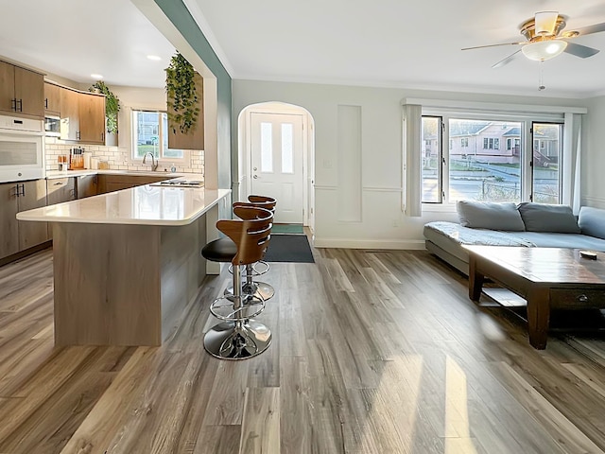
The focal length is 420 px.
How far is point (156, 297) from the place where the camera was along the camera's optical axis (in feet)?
8.99

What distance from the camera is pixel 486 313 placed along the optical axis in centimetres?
350

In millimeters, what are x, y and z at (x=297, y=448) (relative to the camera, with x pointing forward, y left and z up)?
(1770, 22, -924)

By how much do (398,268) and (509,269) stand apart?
6.43 ft

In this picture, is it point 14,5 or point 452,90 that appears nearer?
point 14,5

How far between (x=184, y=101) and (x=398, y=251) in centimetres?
351

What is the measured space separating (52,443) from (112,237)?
4.11 ft

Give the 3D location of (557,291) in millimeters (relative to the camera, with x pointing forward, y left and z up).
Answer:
(2814, -1688, -429)

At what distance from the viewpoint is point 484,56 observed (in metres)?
4.46

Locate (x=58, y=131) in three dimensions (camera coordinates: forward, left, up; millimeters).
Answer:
(5949, 3423, 1331)

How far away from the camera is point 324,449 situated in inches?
69.4

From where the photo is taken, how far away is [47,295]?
12.2 ft

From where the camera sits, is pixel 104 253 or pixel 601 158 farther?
pixel 601 158

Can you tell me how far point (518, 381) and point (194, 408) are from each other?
1.76m

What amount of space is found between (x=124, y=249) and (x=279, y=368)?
4.05ft

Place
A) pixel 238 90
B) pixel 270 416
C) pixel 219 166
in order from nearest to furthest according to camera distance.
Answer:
1. pixel 270 416
2. pixel 219 166
3. pixel 238 90

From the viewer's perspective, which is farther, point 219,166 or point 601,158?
point 601,158

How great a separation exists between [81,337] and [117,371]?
0.50 m

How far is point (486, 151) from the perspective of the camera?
639cm

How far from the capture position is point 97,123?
658cm

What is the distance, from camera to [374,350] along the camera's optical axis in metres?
2.76

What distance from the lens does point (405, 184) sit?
20.0ft

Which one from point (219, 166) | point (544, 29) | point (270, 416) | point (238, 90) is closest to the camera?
point (270, 416)
